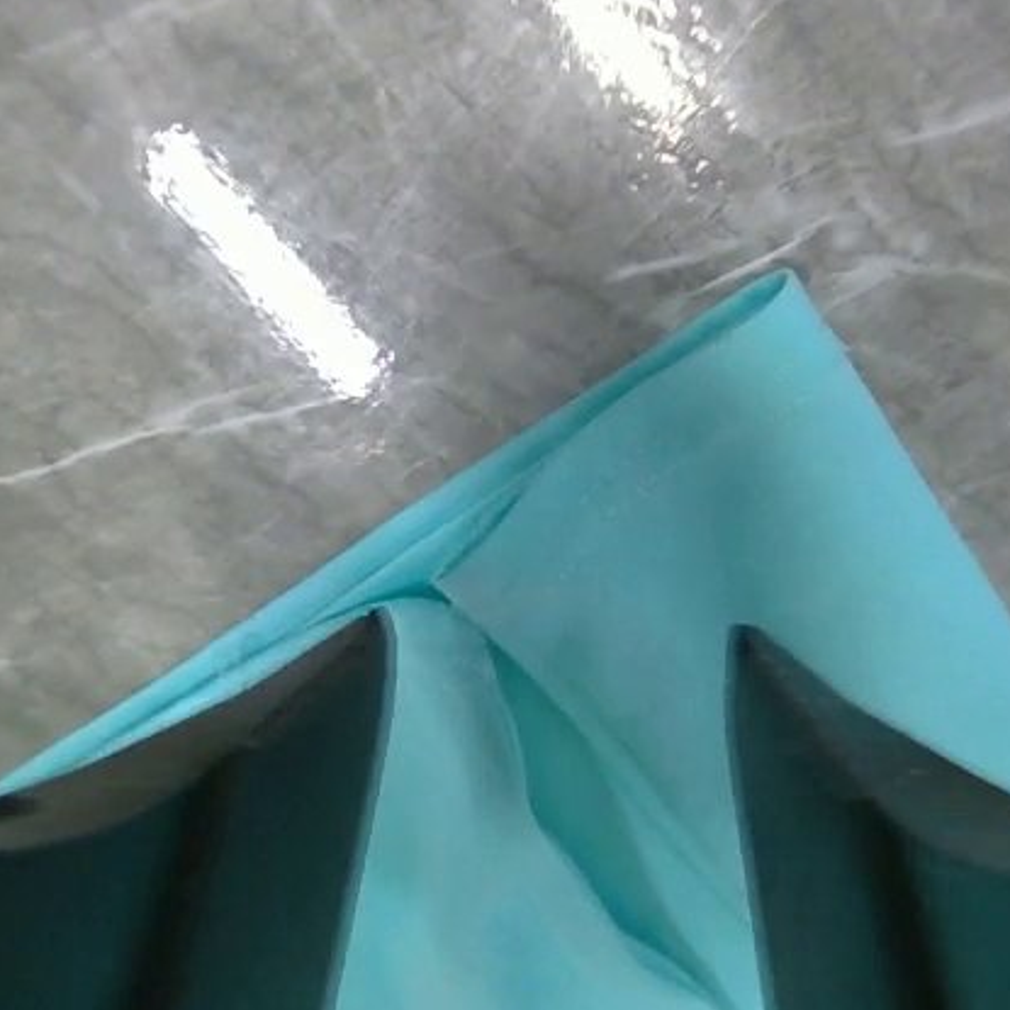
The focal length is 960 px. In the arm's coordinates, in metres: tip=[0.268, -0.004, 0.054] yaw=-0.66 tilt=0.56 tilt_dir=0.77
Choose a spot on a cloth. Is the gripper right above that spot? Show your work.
Cloth: at (553, 950)
Spot straight below the gripper: (548, 546)
Error right in the picture ≈ 0.001 m
Error up in the picture ≈ -0.102 m
Picture right, in the arm's axes = (cos(yaw), sin(yaw)) = (cos(-0.66), sin(-0.66)) = (0.790, -0.613)
Picture up, in the arm's axes = (-sin(yaw), cos(yaw)) = (0.613, 0.790)
Move = error right · picture right + error up · picture up = 0.001 · (0.790, -0.613) + (-0.102) · (0.613, 0.790) = (-0.062, -0.081) m
Goal = tip + move = (0.268, -0.004) + (-0.062, -0.081) = (0.206, -0.085) m
Distance to move = √((-0.062)² + (-0.081)²) = 0.102 m
Lined up (within 0.02 m)? 0.102 ≥ 0.02, so no
